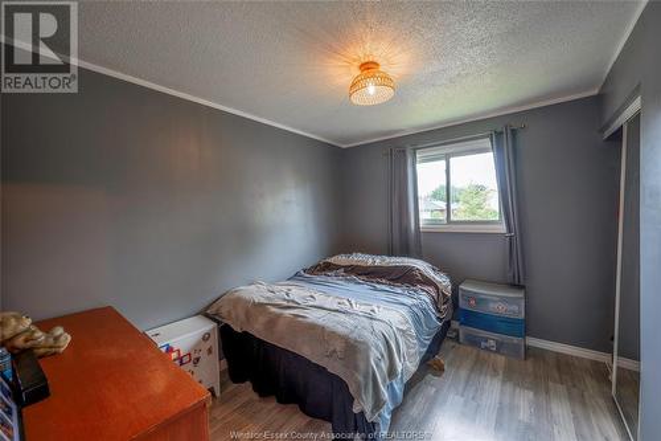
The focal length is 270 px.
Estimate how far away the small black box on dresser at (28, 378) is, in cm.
89.0
